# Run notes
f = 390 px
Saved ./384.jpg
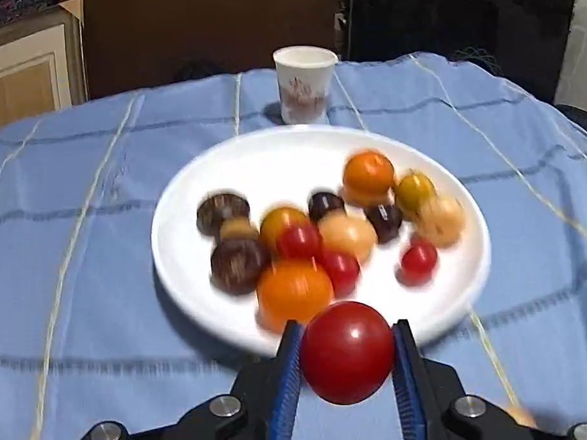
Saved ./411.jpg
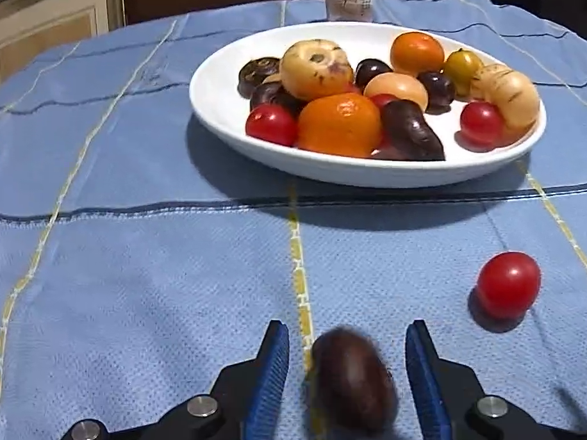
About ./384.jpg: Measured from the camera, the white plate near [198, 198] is 314 millimetres away.
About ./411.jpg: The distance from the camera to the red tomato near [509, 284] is 156 millimetres.
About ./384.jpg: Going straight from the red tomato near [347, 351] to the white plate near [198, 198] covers 253 millimetres.
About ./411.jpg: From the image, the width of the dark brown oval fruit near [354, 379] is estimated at 25 millimetres.
